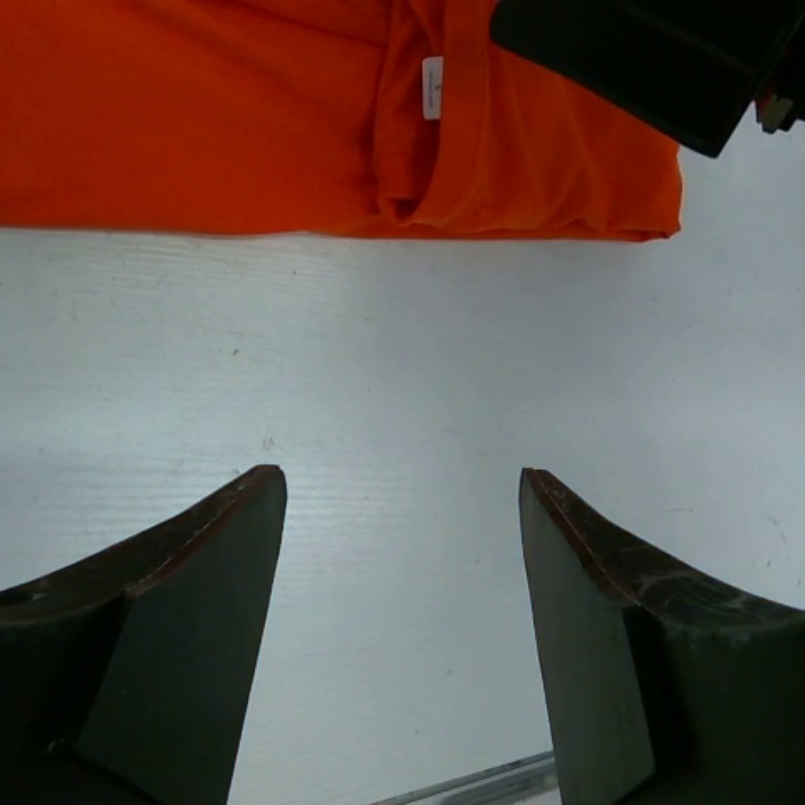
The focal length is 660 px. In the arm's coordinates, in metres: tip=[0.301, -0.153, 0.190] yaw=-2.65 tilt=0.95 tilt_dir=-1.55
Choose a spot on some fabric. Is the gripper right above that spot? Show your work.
Fabric: pixel (180, 116)
Where the gripper would land: (210, 421)
Offset right in the picture: about -0.016 m
Offset up in the picture: about 0.125 m
Picture right, in the arm's axes = (cos(yaw), sin(yaw)) = (cos(-2.65), sin(-2.65)) = (-0.882, -0.472)
Picture up, in the arm's axes = (-sin(yaw), cos(yaw)) = (0.472, -0.882)
Move = offset right * picture right + offset up * picture up = -0.016 * (-0.882, -0.472) + 0.125 * (0.472, -0.882) = (0.073, -0.103) m
Target = tip + move = (0.301, -0.153) + (0.073, -0.103) = (0.374, -0.256) m
Distance to move = sqrt(0.073^2 + (-0.103)^2) = 0.126 m
Lined up (within 0.02 m)? 0.126 >= 0.02, so no
